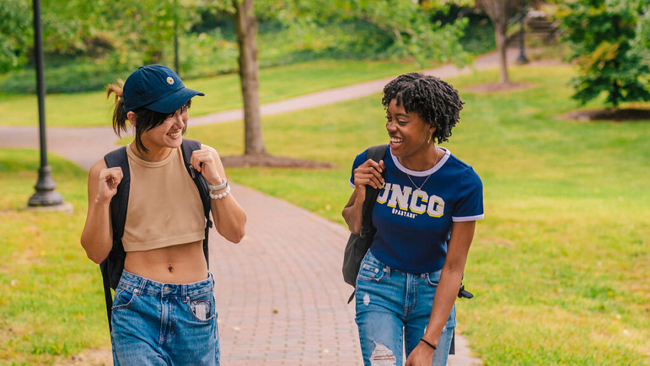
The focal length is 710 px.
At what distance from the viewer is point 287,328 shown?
20.1 ft

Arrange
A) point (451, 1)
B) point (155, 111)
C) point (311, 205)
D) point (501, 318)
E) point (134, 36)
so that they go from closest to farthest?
point (155, 111), point (501, 318), point (311, 205), point (451, 1), point (134, 36)

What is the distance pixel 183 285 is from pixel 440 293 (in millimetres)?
1045

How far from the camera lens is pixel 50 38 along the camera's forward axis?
28.0m

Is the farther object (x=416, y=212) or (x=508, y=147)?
(x=508, y=147)

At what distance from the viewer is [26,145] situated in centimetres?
2405

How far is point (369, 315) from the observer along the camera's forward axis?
303 centimetres

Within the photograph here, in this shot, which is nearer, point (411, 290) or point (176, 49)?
point (411, 290)

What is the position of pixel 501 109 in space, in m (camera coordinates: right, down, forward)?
(6.96, -2.90, 28.06)

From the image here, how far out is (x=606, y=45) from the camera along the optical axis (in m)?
23.7

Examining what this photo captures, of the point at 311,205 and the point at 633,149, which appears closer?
the point at 311,205

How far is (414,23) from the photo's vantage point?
1783 centimetres

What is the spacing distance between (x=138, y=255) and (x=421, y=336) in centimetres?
124

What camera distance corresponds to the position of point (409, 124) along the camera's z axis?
292 cm

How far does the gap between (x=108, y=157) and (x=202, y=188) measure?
0.39m

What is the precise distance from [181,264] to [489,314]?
13.9 ft

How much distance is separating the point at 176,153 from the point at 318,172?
47.5 feet

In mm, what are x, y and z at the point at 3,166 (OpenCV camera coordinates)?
(-8219, -422, 18219)

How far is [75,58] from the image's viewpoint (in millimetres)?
51500

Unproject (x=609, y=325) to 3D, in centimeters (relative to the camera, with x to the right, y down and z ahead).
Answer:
(252, 127, 632)

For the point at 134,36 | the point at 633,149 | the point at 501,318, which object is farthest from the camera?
the point at 134,36

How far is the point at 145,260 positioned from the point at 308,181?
12.5 meters

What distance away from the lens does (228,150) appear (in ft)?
73.4
